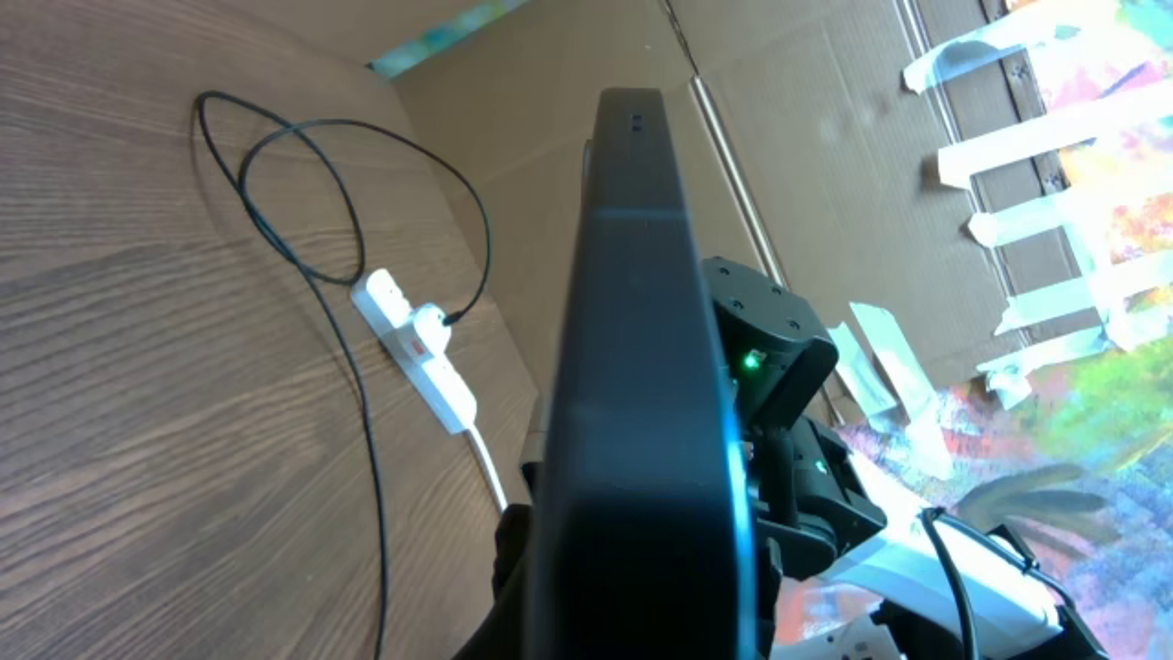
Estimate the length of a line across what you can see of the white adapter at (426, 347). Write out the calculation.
True span ≈ 20.0 cm
Endpoints: (372, 273), (475, 413)
Span in pixels = √((475 - 372)² + (413 - 273)²) = 174 px
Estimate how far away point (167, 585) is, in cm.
33.4
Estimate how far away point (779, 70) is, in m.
0.87
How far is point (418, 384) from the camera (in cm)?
65.8
